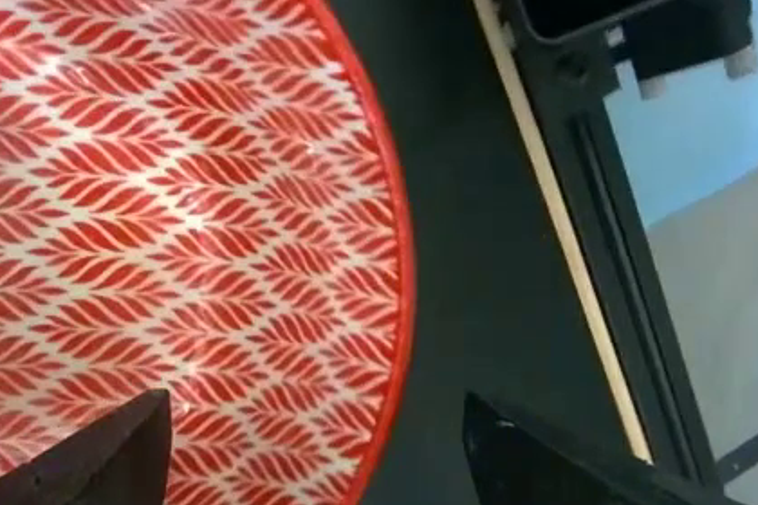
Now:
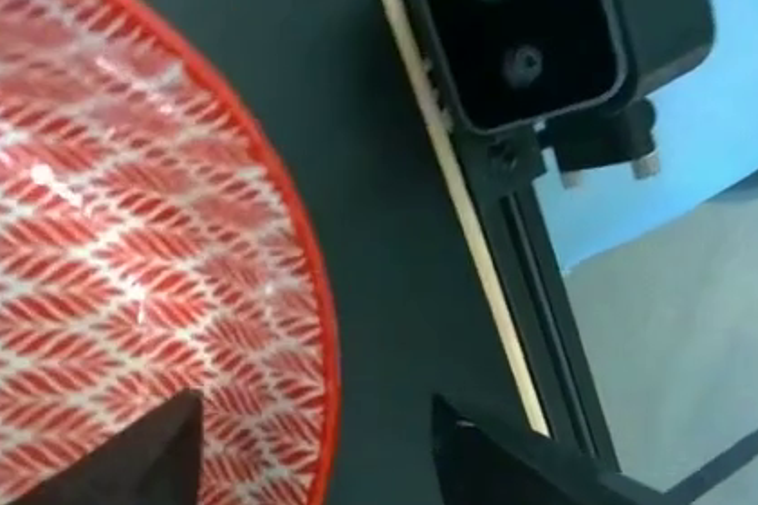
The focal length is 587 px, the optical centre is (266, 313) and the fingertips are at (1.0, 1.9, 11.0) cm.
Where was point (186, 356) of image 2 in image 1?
[244, 286]
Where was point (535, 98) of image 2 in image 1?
out of view
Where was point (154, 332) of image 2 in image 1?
[212, 263]
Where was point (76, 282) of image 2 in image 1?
[133, 209]
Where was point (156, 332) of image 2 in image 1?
[213, 263]
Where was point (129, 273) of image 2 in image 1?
[187, 200]
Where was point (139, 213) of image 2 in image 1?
[200, 137]
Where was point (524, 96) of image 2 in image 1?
out of view
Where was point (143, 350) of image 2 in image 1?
[200, 282]
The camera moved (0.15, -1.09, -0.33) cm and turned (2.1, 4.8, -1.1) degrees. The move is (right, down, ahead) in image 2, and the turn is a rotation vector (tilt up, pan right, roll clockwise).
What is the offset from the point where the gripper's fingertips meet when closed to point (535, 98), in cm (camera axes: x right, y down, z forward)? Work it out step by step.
Match in image 1: out of view, so can't triangulate
Depth ~ 12.3 cm
Right of the camera = (x - centre x) * depth / focal length = (535 - 266) * 12.3 / 587 = 5.6 cm
Down from the camera = (y - centre y) * depth / focal length = (98 - 313) * 12.3 / 587 = -4.5 cm
Offset = (right, down, depth) - fingertips = (5.6, -4.5, 12.3) - (1.0, 1.9, 11.0) = (4.6, -6.4, 1.3) cm
Would closing now pinch that exact spot? no
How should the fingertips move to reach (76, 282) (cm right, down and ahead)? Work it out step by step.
Match in image 1: (133, 209)
Lens distortion: small
Corrected for the turn = (133, 209) rotated by (-2.1, -4.8, 1.1) degrees = (83, 226)
Parallax in y = 226 - 282 = -56 px
Pixels from centre = 226 - 313 = -87 px
Depth = (focal length * move down - pixels from centre * move ahead) / parallax = (587 * (-1.09) - (-87) * (-0.33)) / (-56) = (-639.83 - 28.71) / (-56) = -668.54 / (-56) = 11.9 cm
Right of the camera = (x - centre x) * depth / focal length = (76 - 266) * 11.9 / 587 = -3.9 cm
Down from the camera = (y - centre y) * depth / focal length = (282 - 313) * 11.9 / 587 = -0.6 cm
Offset = (right, down, depth) - fingertips = (-3.9, -0.6, 11.9) - (1.0, 1.9, 11.0) = (-4.9, -2.5, 0.9) cm
Would closing now pinch that exact spot? no
